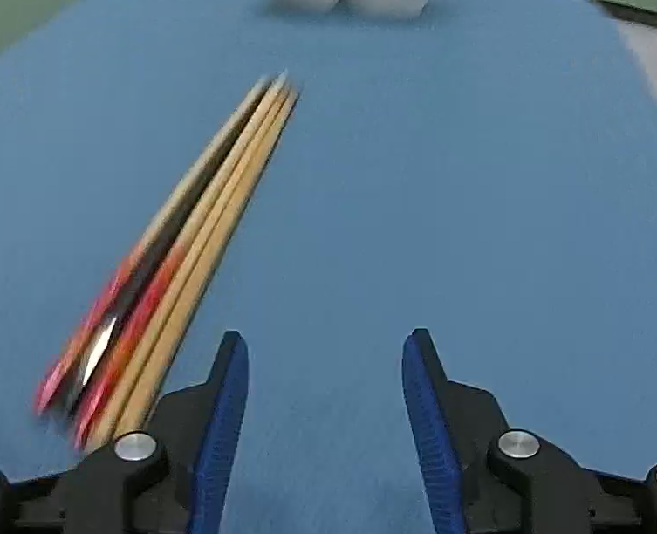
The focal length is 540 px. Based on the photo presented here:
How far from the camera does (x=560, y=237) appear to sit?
0.738 feet

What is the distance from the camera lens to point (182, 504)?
7.1 cm

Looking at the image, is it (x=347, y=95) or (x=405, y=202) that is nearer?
(x=405, y=202)

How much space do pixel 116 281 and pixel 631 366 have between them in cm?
20.8

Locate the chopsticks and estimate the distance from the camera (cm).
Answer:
(203,224), 23.5 cm

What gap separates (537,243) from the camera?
0.224 m

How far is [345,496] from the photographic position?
0.155m

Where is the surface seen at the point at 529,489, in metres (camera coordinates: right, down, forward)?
(0.029, 0.033, 0.069)

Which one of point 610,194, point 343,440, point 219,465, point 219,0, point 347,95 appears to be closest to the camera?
point 219,465

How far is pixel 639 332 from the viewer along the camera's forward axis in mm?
187

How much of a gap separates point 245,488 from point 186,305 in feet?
0.252

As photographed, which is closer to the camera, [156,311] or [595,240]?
[156,311]

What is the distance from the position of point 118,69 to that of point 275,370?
301 mm

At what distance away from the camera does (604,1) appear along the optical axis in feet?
5.450

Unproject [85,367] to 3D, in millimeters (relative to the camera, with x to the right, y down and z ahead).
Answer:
(-90, 39, 183)

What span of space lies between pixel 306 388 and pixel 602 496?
123 millimetres

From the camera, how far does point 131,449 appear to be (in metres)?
0.077

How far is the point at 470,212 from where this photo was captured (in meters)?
0.239
